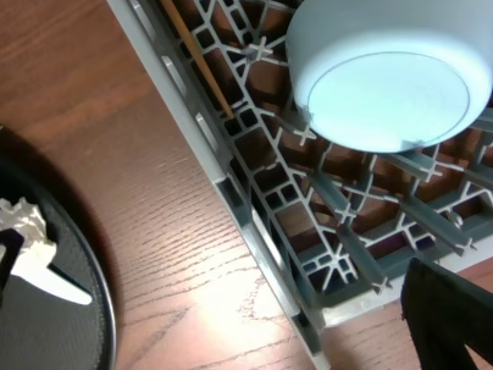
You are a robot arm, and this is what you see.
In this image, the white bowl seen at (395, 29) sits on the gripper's right.
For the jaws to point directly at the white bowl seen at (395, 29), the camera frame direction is up.
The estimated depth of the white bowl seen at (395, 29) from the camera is 183 mm.
